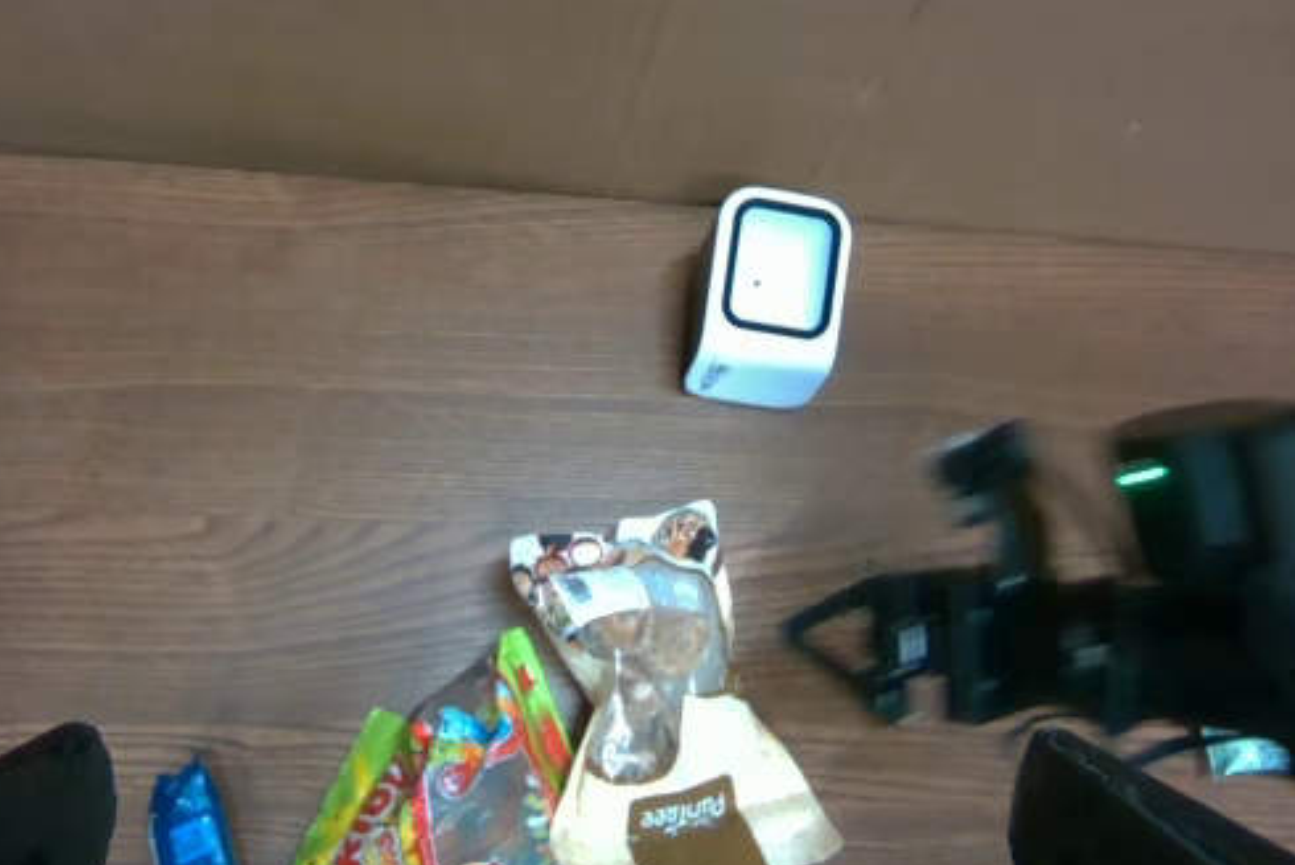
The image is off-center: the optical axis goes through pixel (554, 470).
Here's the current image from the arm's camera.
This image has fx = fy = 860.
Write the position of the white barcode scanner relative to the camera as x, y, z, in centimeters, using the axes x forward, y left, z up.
55.0, -14.1, 14.0

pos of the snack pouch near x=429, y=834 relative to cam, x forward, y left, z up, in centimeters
44.2, 6.6, -18.8

